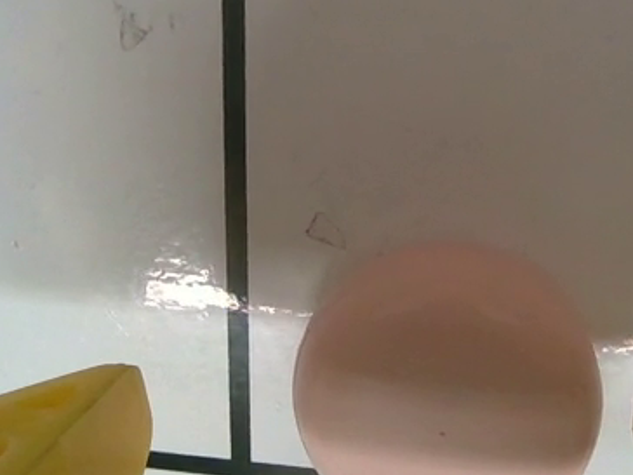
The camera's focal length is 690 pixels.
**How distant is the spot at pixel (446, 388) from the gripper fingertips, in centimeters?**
Close to 1.7 cm.

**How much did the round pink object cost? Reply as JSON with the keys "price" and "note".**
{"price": null, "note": "The price can't be told from the photo."}

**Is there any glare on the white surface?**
Yes, bright reflections are visible.

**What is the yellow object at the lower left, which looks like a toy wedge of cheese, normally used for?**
If it is a toy cheese wedge, it would normally be used for pretend play.

